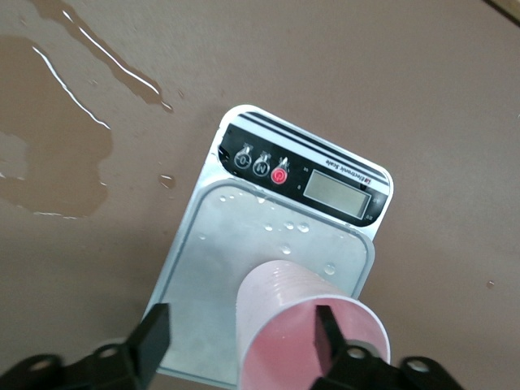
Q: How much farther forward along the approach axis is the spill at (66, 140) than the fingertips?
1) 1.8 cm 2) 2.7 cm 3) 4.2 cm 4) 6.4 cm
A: 4
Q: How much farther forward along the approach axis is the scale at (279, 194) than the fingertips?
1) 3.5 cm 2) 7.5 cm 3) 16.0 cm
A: 2
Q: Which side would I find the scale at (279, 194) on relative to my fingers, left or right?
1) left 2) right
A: 2
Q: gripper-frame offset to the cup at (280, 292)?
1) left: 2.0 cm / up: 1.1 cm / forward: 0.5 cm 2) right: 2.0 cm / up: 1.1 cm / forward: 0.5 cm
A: 2
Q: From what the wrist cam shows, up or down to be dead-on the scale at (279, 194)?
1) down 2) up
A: 2
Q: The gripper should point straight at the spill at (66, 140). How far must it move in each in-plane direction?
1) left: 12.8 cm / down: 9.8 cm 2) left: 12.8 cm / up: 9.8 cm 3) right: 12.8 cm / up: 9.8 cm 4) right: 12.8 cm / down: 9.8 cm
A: 2
